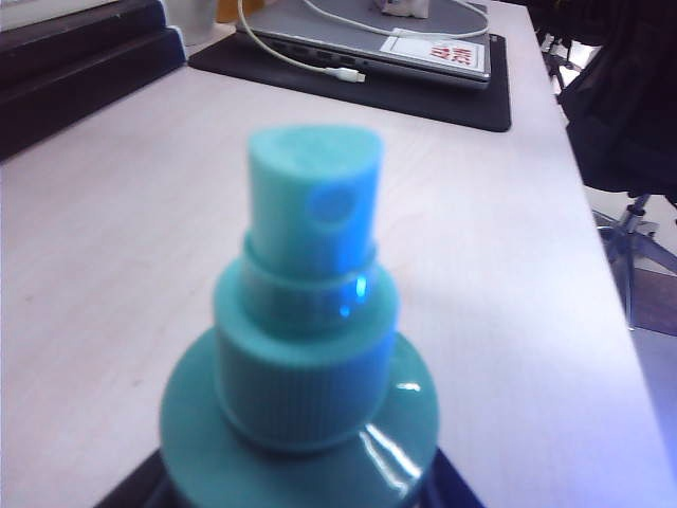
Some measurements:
Q1. How far is the laptop in front of your fingers, counting only the direction they point? Reply in plain English.
A1. About 383 mm, forward only.

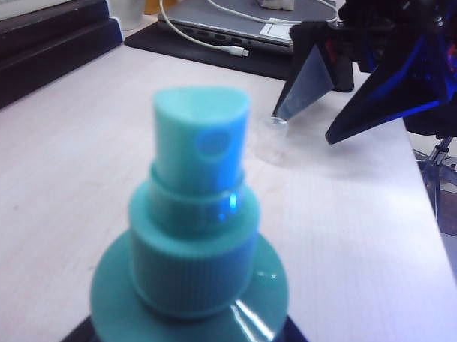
Q2. How far is the laptop in front of your fingers, counting only the direction they point? Reply in plain English.
A2. About 394 mm, forward only.

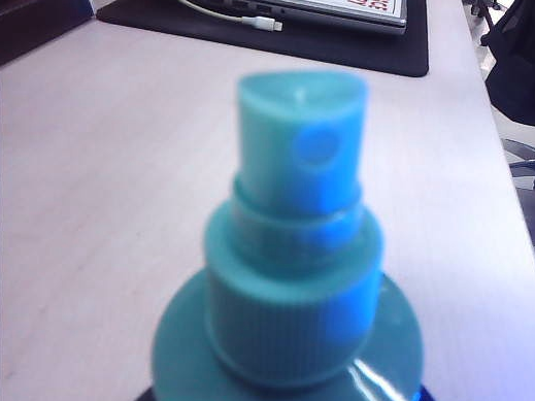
Q3. How far is the laptop in front of your fingers, counting only the direction they point? Reply in plain English.
A3. About 349 mm, forward only.

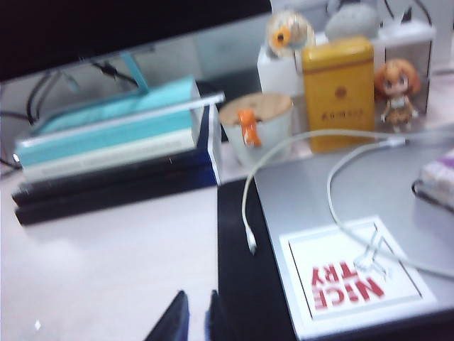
Q4. How far is the lid @ (x=267, y=106) in front of your fingers, counting only the direction they point? Reply in plain English.
A4. About 359 mm, forward only.

